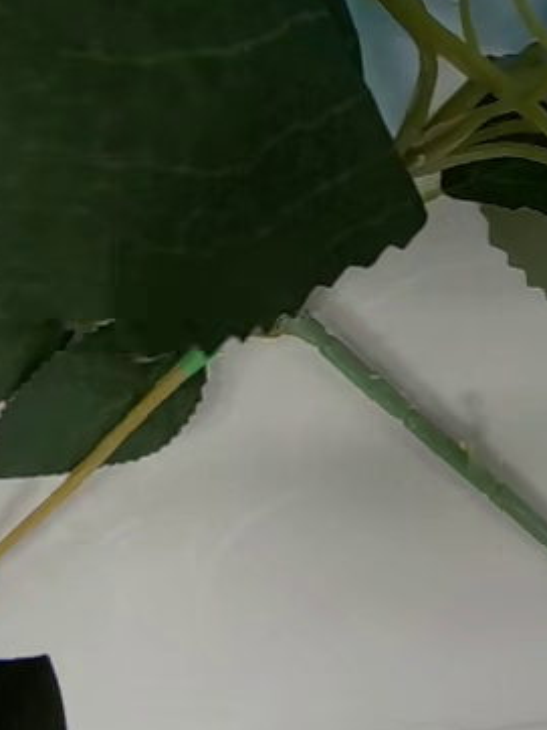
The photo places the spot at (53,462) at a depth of 19 cm.
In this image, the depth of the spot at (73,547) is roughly 22 cm.
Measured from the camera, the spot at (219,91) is 7 cm away.
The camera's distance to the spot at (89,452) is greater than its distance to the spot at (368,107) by 9 cm.
